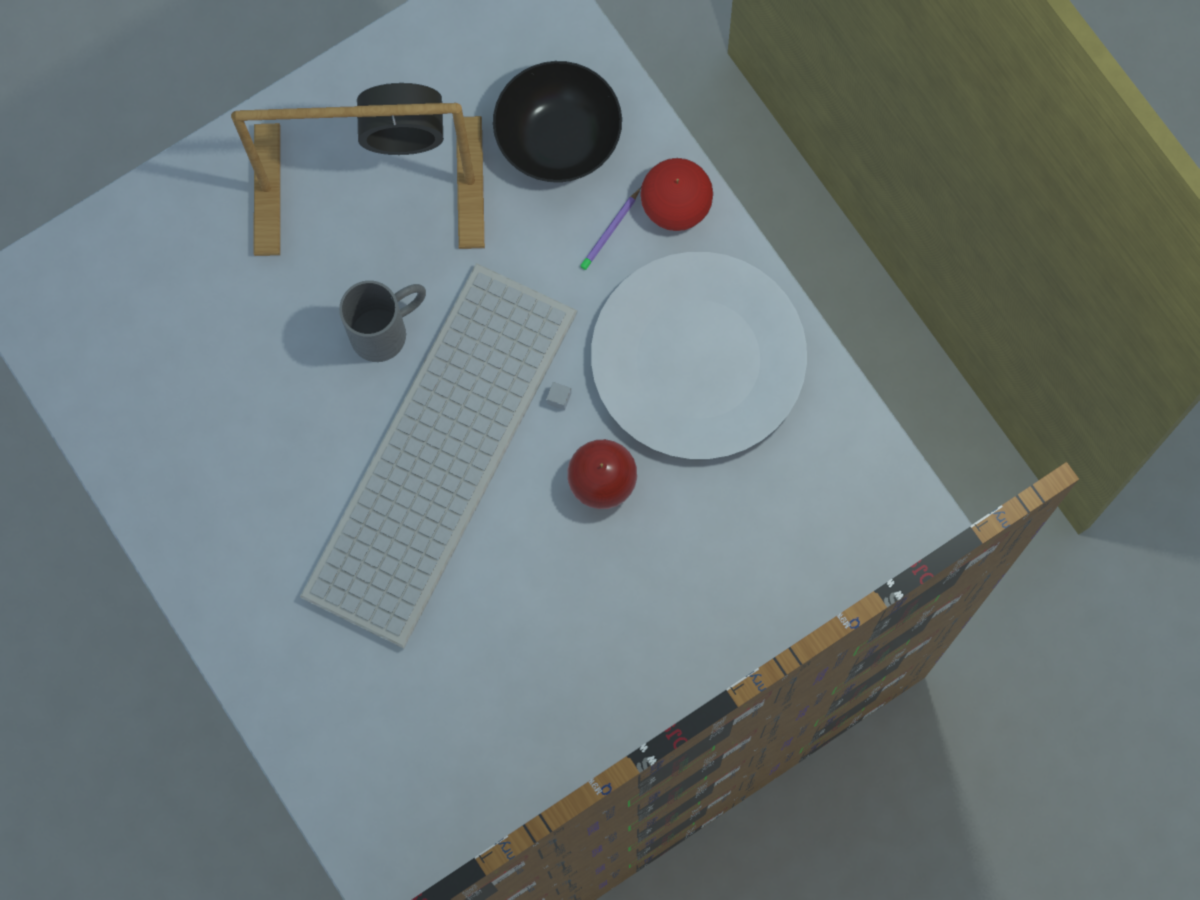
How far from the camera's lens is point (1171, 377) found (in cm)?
288.4

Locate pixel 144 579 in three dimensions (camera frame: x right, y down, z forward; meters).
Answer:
(-0.511, 0.145, 2.747)

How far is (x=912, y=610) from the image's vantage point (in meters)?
2.489

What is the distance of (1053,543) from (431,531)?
47.80 inches

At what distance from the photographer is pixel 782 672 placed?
7.512ft

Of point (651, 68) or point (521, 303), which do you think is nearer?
point (521, 303)

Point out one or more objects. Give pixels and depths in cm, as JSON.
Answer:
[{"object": "keyboard", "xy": [439, 456], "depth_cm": 276.0}, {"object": "cube", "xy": [558, 396], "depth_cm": 276.9}]

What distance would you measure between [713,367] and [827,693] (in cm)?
39.1

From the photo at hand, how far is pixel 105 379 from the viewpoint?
280.4cm

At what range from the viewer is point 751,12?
139.77 inches

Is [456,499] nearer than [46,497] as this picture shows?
Yes

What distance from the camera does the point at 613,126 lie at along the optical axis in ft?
9.304

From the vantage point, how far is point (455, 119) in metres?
2.644

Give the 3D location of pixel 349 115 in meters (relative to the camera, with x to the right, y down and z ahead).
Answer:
(-0.268, -0.358, 2.623)

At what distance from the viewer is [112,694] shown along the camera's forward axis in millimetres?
3564

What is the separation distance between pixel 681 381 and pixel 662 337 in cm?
5.6

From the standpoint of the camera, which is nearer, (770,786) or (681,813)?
(681,813)

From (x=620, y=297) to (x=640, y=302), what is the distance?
25 mm
